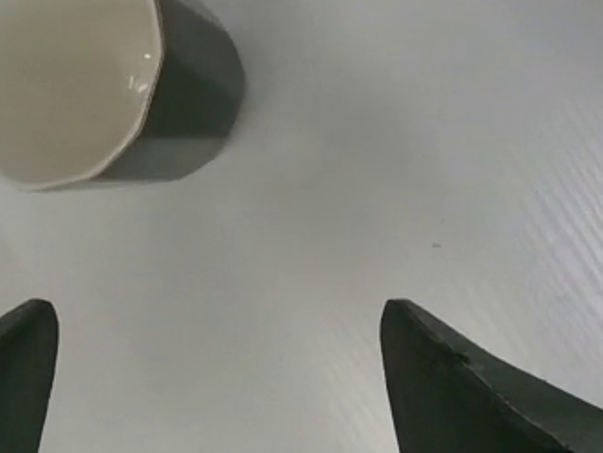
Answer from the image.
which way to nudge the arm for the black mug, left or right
left

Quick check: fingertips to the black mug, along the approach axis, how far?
118mm

